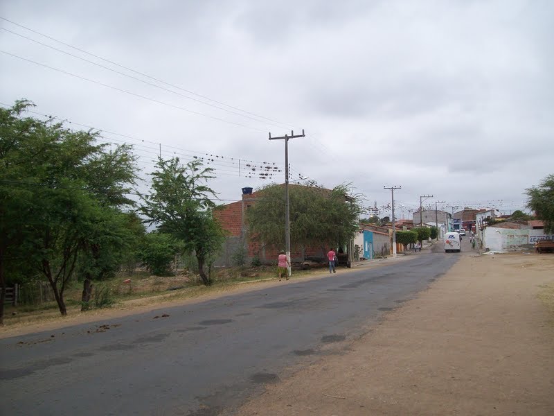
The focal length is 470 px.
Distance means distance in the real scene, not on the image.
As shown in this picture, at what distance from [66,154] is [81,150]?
4.93m

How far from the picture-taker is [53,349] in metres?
9.13

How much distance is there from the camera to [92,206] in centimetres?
1811

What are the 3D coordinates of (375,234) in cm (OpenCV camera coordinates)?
(1467, 386, 6969)

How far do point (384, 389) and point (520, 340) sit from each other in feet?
14.6

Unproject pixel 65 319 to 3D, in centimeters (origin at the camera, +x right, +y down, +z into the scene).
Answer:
(-668, 353, 1480)

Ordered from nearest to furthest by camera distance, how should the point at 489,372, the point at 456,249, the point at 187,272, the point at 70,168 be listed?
the point at 489,372, the point at 70,168, the point at 187,272, the point at 456,249

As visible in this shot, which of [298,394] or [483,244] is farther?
[483,244]

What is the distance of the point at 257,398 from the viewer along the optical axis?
19.6 ft

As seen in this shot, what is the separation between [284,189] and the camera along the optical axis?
4112 cm

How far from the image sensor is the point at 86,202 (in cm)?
1750

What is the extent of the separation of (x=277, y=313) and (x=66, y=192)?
30.2 feet

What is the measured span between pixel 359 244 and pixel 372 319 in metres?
48.4

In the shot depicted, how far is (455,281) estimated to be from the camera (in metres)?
23.0

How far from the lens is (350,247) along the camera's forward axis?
53375mm

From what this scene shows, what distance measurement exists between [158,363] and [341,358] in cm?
306

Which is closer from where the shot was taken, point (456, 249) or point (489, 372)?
point (489, 372)

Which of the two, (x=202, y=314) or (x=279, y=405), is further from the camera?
(x=202, y=314)

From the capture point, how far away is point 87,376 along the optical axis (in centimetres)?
705

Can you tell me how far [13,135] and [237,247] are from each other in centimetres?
3057

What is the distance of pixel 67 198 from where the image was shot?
17.0m

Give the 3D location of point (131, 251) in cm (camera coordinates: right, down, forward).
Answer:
(-690, 206, 2228)

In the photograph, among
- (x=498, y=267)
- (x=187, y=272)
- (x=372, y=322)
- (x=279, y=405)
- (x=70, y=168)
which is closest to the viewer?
(x=279, y=405)
